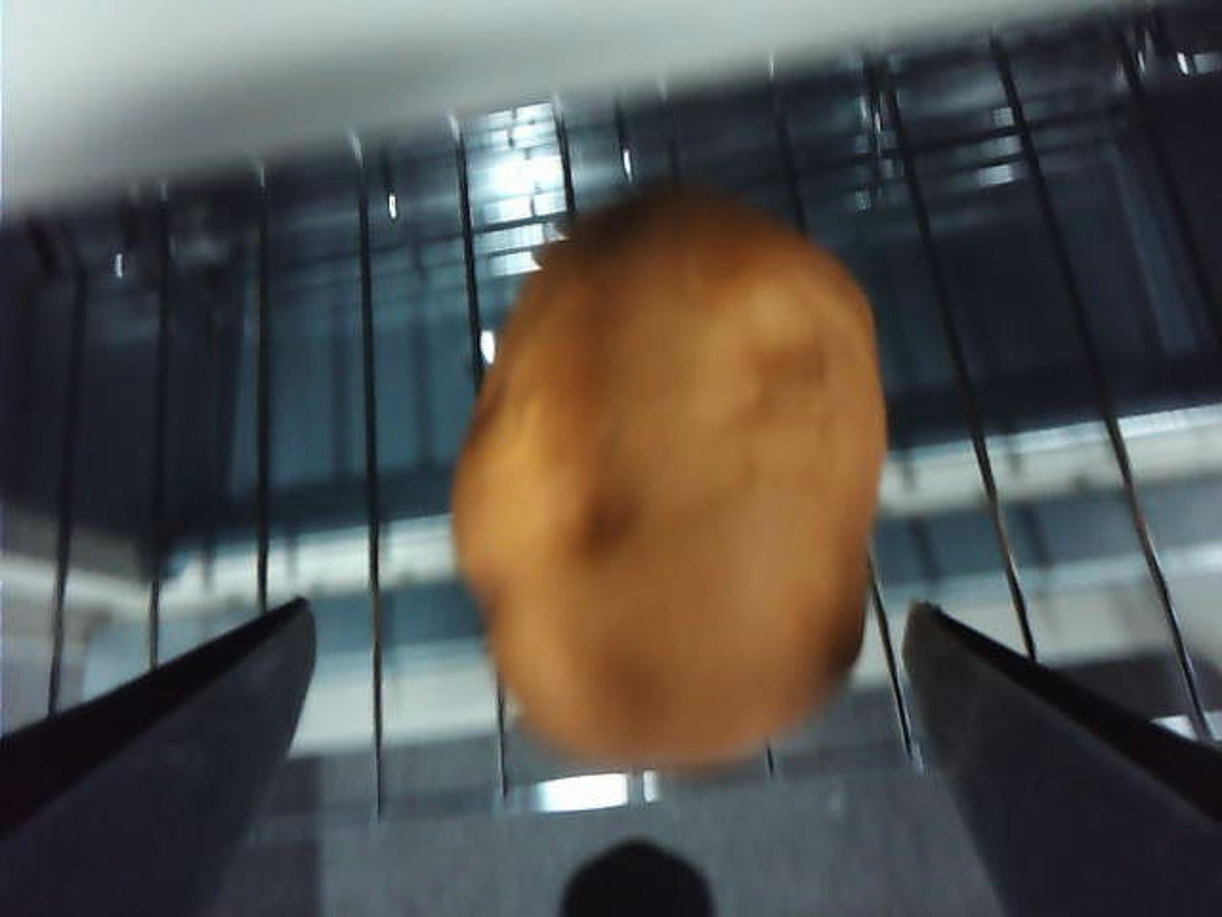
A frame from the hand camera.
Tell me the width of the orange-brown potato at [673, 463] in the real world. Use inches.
2.4
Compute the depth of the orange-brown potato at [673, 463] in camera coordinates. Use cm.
10.8
